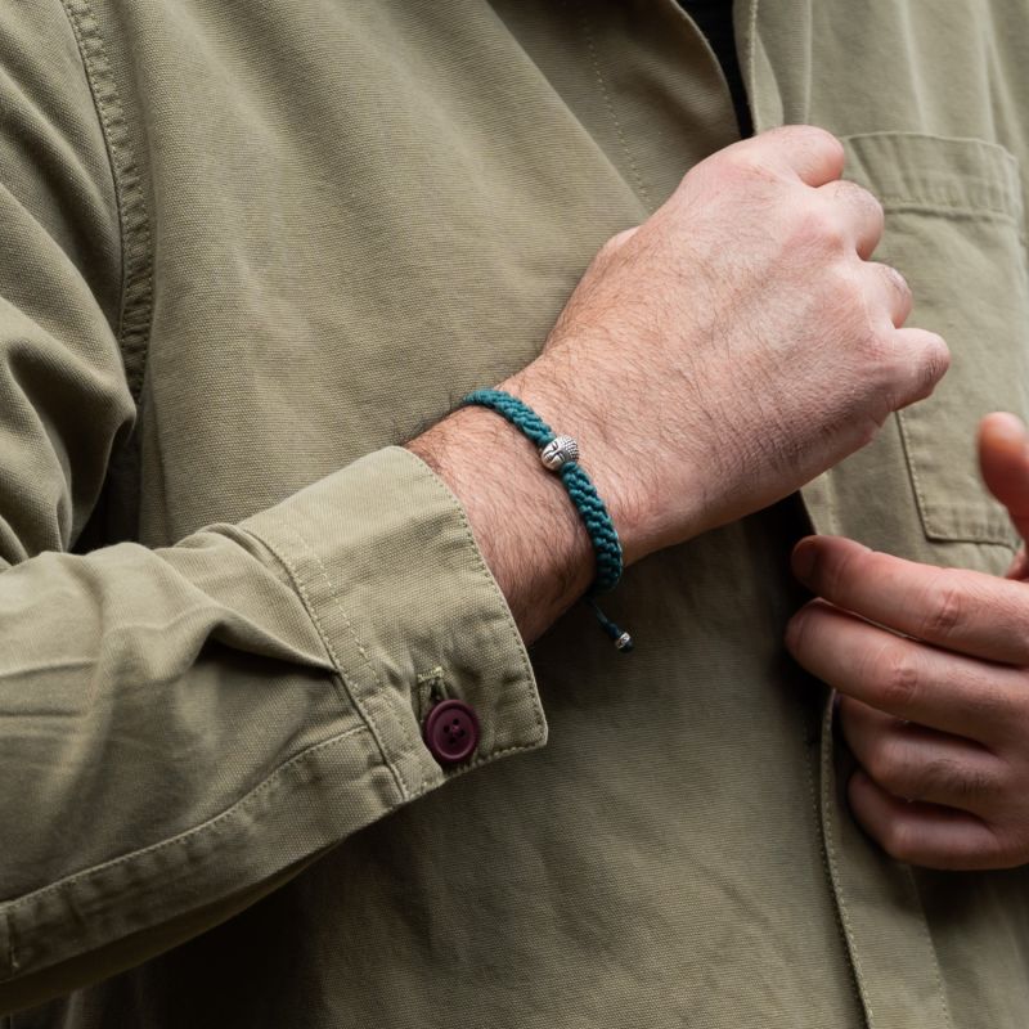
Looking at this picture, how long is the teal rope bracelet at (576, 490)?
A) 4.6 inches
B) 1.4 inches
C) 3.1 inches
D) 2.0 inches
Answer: C
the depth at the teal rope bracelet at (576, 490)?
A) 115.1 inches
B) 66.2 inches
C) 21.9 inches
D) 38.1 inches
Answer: C
